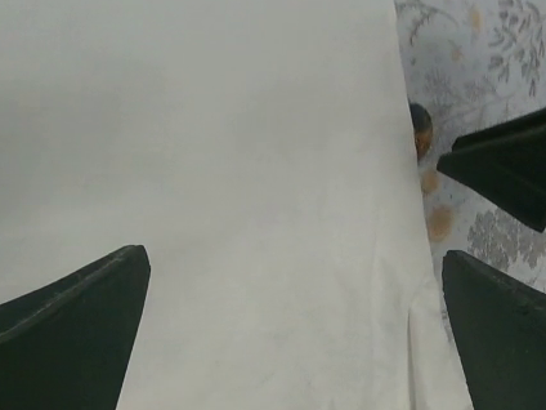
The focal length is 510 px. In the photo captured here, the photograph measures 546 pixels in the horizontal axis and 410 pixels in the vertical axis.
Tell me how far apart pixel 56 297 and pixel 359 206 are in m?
0.275

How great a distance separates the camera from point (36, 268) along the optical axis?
0.244 meters

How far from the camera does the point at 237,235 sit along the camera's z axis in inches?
11.97

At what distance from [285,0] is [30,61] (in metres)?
0.152

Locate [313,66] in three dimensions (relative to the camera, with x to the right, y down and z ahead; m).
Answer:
(0.027, -0.090, 0.325)

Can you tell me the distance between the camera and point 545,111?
0.332 metres

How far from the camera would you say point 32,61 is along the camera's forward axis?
0.236 m

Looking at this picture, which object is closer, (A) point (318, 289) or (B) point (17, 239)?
(B) point (17, 239)

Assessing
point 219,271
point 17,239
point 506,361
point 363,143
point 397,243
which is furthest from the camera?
point 397,243

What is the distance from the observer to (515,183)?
12.28 inches

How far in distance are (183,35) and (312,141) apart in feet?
0.345

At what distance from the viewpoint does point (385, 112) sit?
1.195 feet

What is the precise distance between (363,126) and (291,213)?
8.5cm

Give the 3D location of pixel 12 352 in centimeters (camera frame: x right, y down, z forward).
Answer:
(-4.1, 2.3, 8.2)

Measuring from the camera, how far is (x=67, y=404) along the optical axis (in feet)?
0.334

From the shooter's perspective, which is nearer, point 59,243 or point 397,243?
point 59,243

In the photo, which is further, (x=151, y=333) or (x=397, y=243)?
(x=397, y=243)

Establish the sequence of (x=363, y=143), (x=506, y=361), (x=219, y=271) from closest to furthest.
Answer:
1. (x=506, y=361)
2. (x=219, y=271)
3. (x=363, y=143)

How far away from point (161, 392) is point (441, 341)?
245 millimetres

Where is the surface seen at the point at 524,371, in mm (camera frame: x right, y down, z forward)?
(48, 32, 94)

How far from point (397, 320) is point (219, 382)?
6.11 inches

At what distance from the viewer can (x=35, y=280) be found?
0.802 feet

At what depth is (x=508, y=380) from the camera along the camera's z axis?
0.102 m
